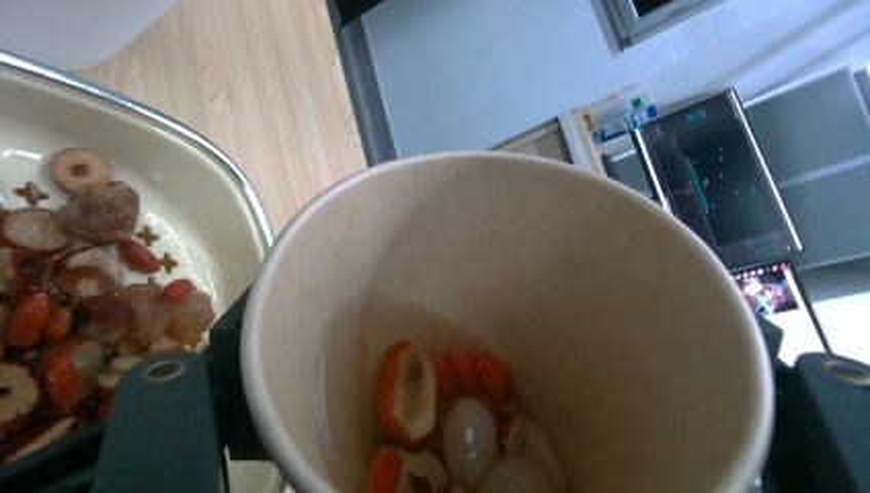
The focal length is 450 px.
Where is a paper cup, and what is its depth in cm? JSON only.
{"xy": [513, 309], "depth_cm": 11.7}
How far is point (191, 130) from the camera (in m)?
0.15
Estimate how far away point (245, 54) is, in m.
0.38
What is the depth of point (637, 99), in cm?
136.8
